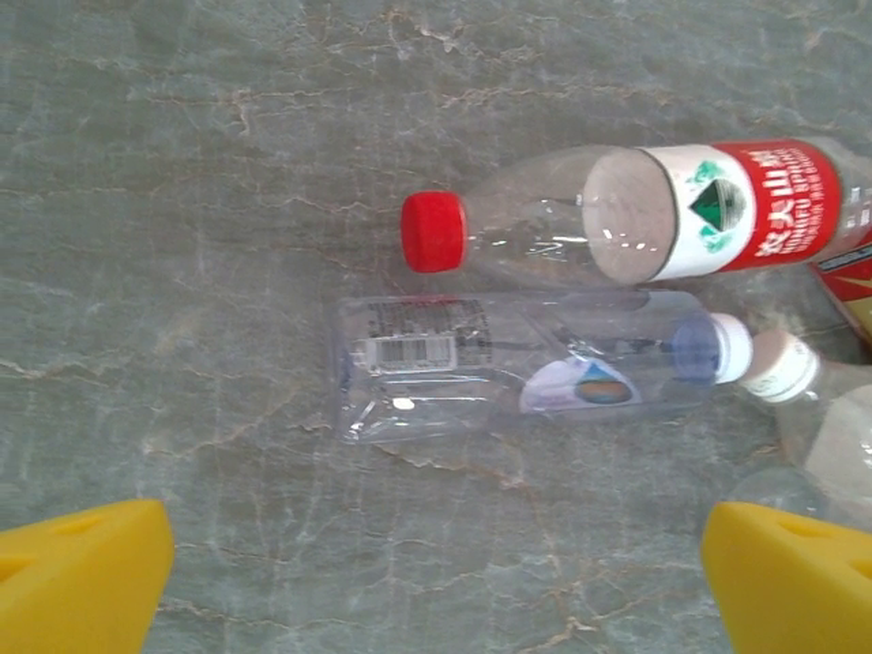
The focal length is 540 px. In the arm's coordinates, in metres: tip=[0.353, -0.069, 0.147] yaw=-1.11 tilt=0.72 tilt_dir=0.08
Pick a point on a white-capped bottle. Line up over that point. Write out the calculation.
White-capped bottle: pixel (818, 408)
Going straight down, the gripper lands at: (338, 476)
Offset right in the picture ≈ 0.206 m
Offset up in the picture ≈ 0.026 m
Picture right, in the arm's axes = (cos(yaw), sin(yaw)) = (cos(-1.11), sin(-1.11)) = (0.445, -0.896)
Picture up, in the arm's axes = (-sin(yaw), cos(yaw)) = (0.896, 0.445)
Move = offset right × picture right + offset up × picture up = 0.206 × (0.445, -0.896) + 0.026 × (0.896, 0.445) = (0.115, -0.173) m
New position = tip + move = (0.353, -0.069) + (0.115, -0.173) = (0.468, -0.242) m
Length of the move = √(0.115² + (-0.173)²) = 0.208 m
Lined up before moving (within 0.02 m)? 0.208 ≥ 0.02, so no
